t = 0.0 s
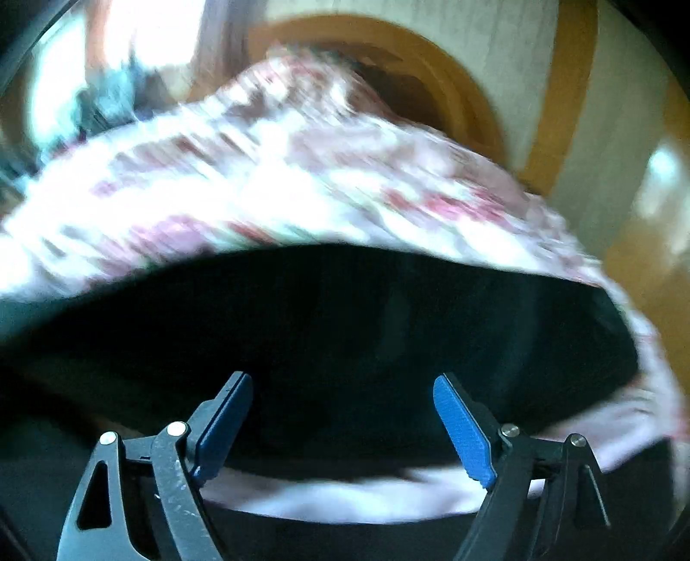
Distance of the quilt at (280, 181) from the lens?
33.5 cm
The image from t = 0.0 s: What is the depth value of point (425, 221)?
28.7 cm
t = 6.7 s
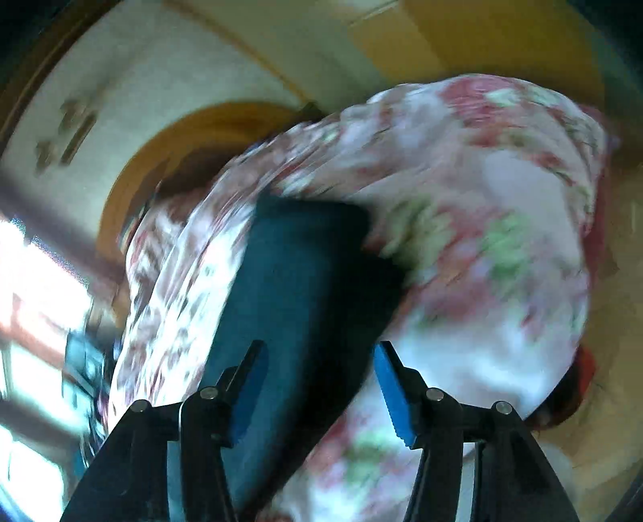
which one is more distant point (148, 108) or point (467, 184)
Point (148, 108)
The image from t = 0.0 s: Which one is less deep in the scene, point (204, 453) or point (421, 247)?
Point (204, 453)
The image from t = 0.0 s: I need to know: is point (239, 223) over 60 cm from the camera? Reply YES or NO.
NO
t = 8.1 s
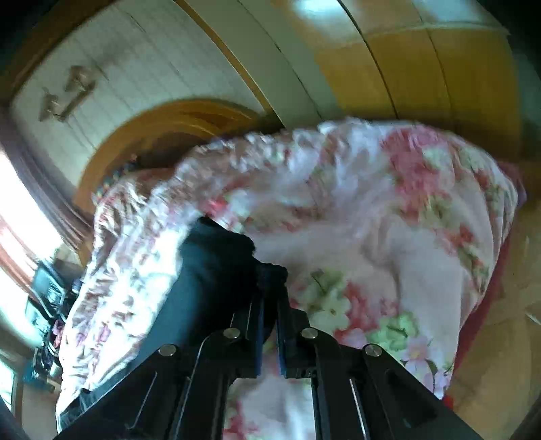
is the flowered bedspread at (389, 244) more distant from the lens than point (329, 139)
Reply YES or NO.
NO
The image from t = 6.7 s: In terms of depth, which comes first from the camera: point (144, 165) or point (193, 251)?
Point (193, 251)
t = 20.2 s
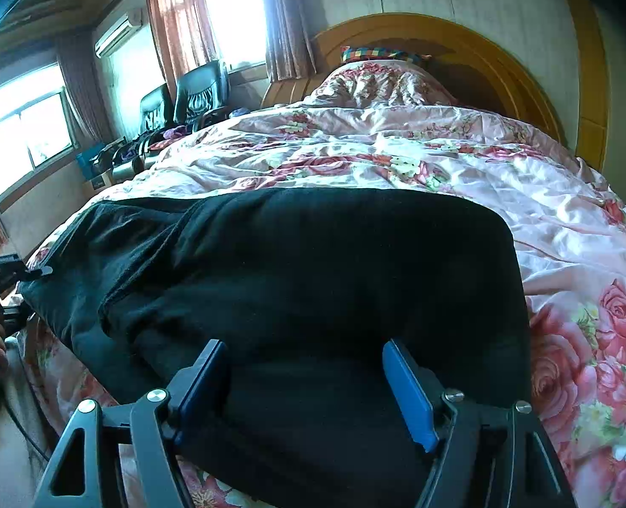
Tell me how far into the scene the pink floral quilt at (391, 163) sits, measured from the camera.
38.0 cm
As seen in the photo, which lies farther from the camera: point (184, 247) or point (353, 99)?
Point (353, 99)
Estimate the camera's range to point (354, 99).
108.7 cm
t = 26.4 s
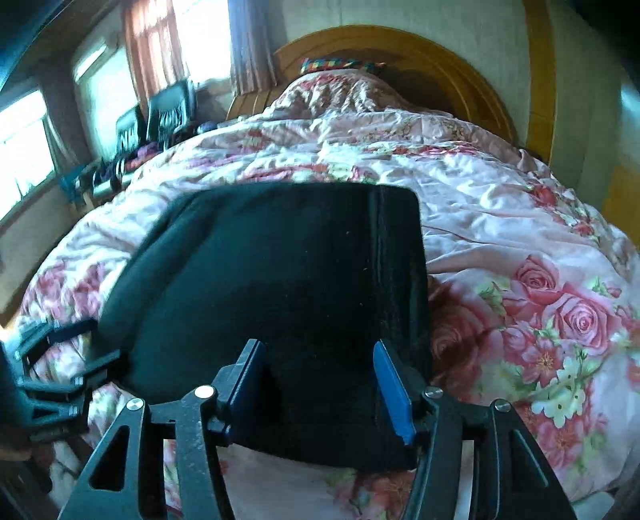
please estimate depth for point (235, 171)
47.4 cm
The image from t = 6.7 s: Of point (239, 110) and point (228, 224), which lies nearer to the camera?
Point (228, 224)
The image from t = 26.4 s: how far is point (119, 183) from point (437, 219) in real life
237.9 cm
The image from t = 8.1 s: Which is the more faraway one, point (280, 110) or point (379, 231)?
Point (280, 110)
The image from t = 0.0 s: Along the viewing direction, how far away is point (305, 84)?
85.5 cm
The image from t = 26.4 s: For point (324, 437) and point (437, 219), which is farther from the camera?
Point (437, 219)
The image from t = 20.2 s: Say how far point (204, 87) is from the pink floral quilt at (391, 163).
210.4 cm
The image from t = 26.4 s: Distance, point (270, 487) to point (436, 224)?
30.3 cm
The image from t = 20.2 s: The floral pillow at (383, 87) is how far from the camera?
108.0 cm
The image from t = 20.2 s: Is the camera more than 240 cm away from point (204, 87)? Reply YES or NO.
NO
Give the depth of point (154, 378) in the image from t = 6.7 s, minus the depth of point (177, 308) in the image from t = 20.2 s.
34.7 cm
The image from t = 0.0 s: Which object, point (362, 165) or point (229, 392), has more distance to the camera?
Point (362, 165)
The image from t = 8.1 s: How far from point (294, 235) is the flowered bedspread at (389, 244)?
10.7 cm
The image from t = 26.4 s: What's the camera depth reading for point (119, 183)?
150.7 cm
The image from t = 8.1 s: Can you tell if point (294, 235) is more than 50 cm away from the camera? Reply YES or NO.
NO
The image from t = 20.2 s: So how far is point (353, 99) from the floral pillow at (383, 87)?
18.3 cm
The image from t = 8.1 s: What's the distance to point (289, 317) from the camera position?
9.2 cm
